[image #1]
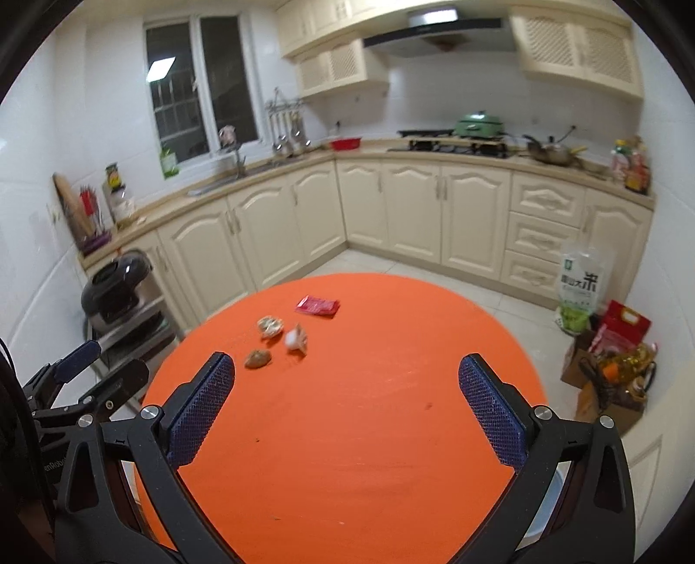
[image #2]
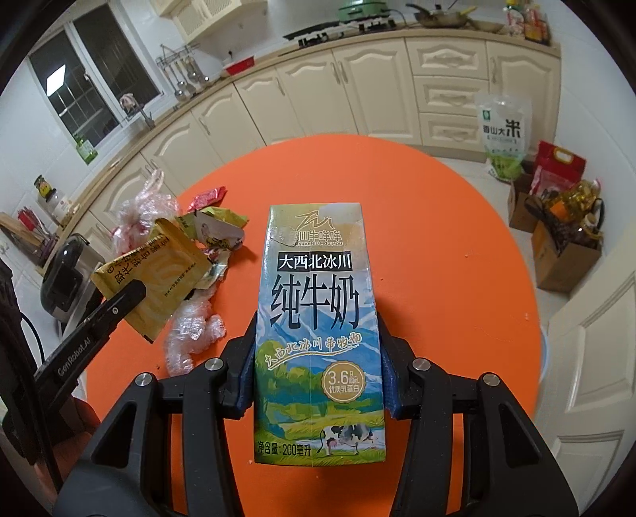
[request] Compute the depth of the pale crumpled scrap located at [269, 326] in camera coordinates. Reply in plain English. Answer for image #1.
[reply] I'd estimate 39.9 cm.
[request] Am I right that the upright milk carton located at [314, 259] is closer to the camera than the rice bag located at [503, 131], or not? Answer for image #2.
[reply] yes
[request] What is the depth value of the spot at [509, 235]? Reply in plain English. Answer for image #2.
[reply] 15.4 cm or so.
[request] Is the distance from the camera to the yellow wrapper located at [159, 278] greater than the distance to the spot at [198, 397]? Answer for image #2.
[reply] yes
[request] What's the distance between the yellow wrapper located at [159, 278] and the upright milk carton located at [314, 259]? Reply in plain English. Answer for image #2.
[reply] Just about 15.7 cm.
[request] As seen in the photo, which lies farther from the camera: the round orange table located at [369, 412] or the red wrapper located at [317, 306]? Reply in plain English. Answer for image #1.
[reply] It would be the red wrapper.
